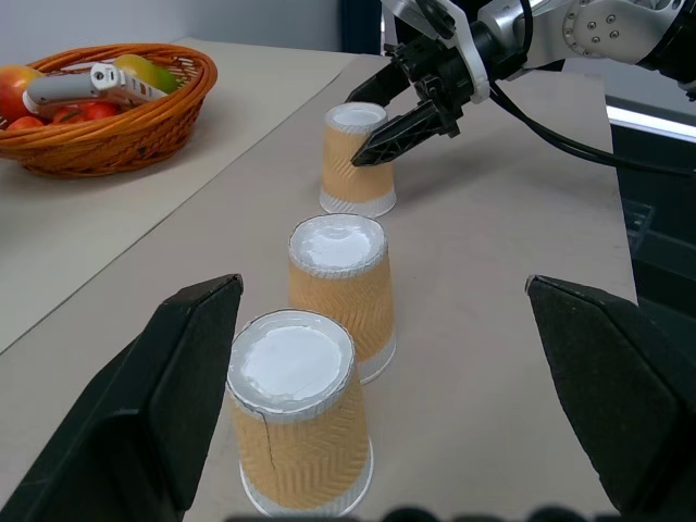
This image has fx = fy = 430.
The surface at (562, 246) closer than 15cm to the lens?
No.
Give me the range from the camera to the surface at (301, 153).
I'd say 46.5cm.
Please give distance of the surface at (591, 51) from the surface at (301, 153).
The distance is about 27.8cm.
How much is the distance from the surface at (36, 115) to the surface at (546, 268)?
My estimate is 52.5cm.
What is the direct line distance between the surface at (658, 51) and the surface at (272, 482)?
Looks like 37.9cm.
